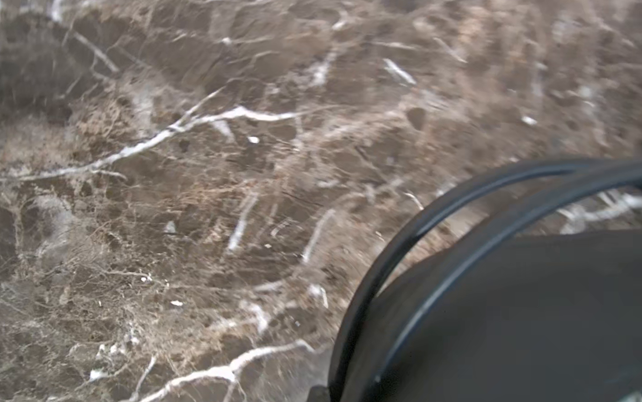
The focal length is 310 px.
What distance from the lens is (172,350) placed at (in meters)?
0.21

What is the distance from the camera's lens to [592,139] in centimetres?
22.5

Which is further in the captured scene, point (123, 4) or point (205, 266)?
point (123, 4)

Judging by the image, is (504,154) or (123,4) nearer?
(504,154)

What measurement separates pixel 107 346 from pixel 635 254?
27.9cm

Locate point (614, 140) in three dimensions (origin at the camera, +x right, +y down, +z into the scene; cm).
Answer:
(22.4, -4.3, 22.5)

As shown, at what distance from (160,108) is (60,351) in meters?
0.17

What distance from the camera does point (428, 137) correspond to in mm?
228

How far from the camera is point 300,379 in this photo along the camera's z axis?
20.5cm

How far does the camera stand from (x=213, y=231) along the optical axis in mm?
222

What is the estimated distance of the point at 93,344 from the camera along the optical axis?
212mm

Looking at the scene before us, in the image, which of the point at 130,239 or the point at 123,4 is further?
the point at 123,4

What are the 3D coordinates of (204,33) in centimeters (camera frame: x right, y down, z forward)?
(-8.5, -11.5, 24.3)

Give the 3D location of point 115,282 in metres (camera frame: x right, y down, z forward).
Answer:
(-0.143, 0.054, 0.218)

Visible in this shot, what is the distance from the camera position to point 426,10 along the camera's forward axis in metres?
0.24

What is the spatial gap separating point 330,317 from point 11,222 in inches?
9.14

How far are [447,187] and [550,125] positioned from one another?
0.09 metres

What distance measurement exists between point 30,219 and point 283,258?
0.587ft

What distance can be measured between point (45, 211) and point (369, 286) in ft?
0.82

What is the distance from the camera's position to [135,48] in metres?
0.24

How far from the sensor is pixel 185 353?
21.0 cm
